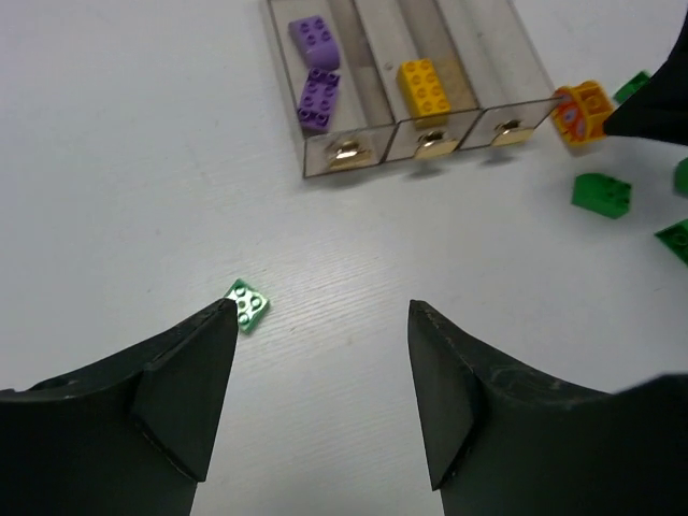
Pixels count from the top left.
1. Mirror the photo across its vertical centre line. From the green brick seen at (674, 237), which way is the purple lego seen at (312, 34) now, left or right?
right
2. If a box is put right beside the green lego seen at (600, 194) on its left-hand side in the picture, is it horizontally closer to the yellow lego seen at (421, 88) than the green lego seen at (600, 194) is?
yes
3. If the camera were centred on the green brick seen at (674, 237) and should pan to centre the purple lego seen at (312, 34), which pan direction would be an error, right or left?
right
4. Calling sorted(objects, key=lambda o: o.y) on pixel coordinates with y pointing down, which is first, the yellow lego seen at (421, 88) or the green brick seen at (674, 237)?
the yellow lego
